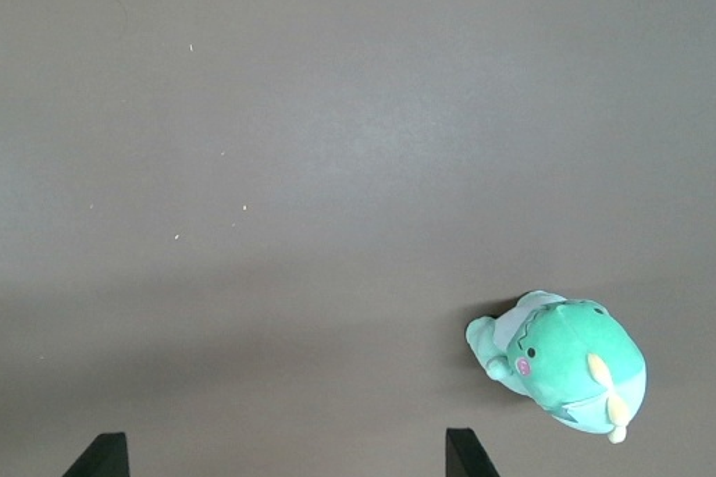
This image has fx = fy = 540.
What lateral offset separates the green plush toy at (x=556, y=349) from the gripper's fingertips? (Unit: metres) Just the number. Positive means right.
+0.202
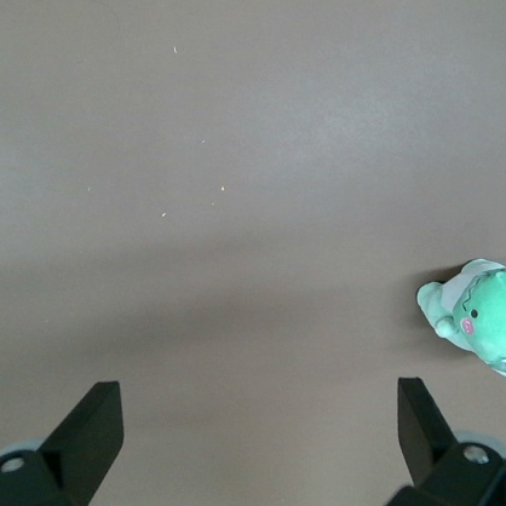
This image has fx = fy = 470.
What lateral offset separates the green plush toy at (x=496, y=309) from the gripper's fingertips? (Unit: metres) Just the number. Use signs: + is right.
+0.203
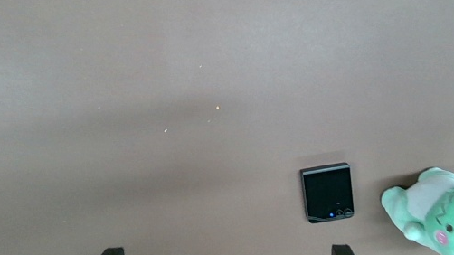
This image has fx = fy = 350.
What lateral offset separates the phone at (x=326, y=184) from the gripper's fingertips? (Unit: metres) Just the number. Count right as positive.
+0.125
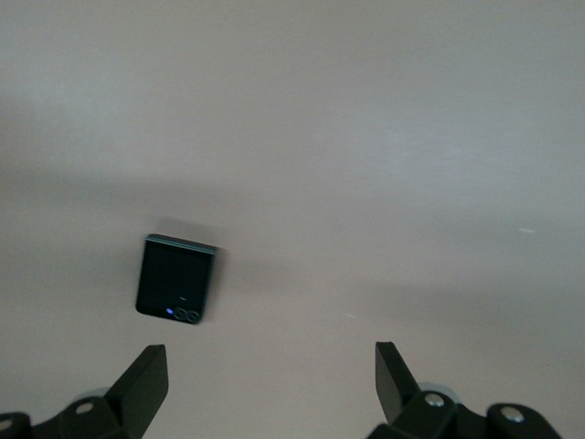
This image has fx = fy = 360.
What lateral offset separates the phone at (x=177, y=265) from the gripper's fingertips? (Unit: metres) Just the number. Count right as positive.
-0.106
